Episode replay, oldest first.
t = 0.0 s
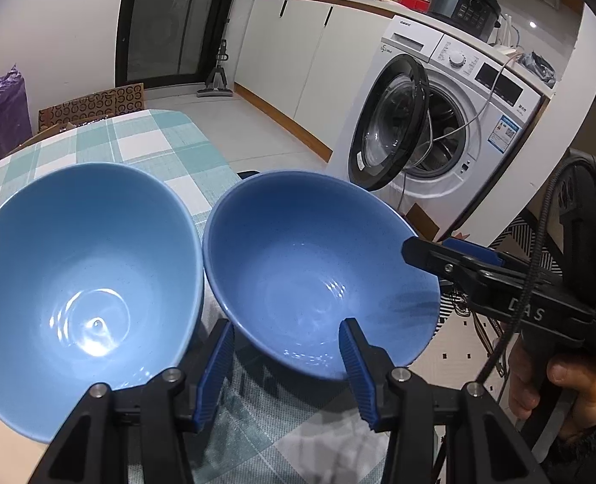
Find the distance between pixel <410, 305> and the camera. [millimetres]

It's roughly 183 millimetres from the lens.

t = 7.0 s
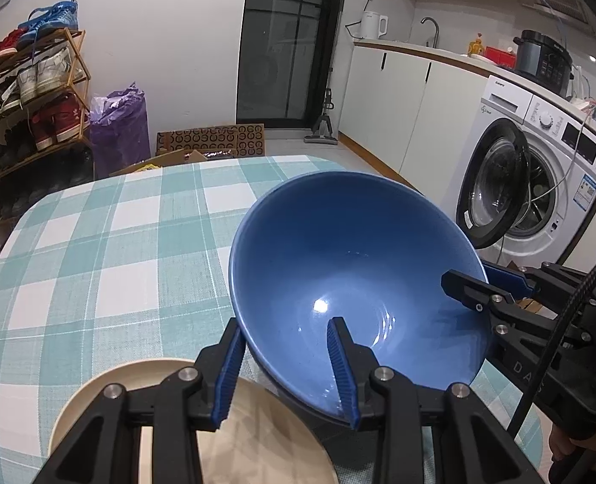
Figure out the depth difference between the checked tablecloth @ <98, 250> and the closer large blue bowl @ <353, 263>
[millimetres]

Looks like 53 millimetres.

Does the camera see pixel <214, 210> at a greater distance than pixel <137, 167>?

no

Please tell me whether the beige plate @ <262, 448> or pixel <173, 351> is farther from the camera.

Pixel <173, 351> is deeper.

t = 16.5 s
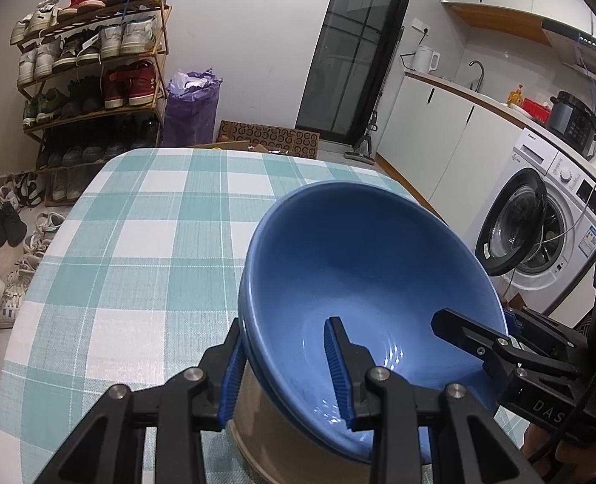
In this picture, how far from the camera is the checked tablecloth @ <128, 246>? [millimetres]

The camera is 269 millimetres from the checked tablecloth @ <128, 246>.

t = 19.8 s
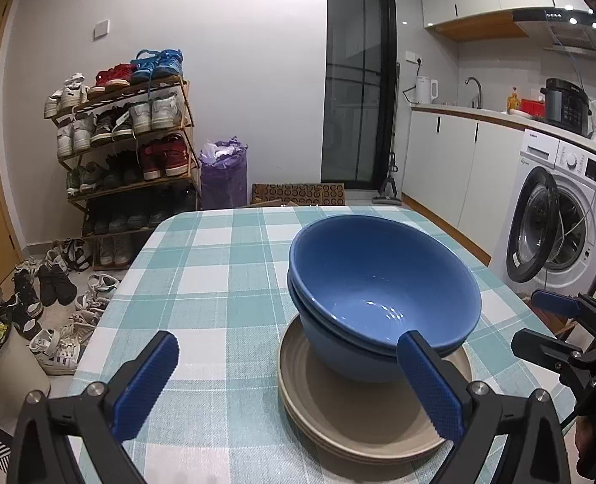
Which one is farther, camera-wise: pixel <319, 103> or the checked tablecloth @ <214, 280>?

It's pixel <319, 103>.

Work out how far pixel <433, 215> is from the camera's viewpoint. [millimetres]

I'd estimate 1774 millimetres.

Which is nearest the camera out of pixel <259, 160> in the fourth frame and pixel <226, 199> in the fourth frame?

The nearer one is pixel <226, 199> in the fourth frame.

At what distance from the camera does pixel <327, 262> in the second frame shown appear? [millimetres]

211 millimetres or so.

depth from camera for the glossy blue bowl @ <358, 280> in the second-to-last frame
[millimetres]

Estimated at 200 millimetres.

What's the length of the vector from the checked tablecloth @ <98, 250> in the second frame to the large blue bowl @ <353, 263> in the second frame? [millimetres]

Approximately 313 millimetres.

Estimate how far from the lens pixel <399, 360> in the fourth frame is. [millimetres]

Pixel <399, 360> in the fourth frame sits about 104 millimetres away.

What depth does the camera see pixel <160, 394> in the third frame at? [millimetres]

Somewhere near 67 millimetres.

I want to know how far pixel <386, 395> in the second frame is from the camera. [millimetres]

67 millimetres or so.

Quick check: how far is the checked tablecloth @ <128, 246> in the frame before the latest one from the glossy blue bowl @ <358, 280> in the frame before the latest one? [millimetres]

265 millimetres or so.

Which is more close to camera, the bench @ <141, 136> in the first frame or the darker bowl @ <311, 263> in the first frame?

The closer one is the darker bowl.

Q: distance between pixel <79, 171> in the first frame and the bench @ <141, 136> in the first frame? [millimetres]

Straight line: 266 millimetres.

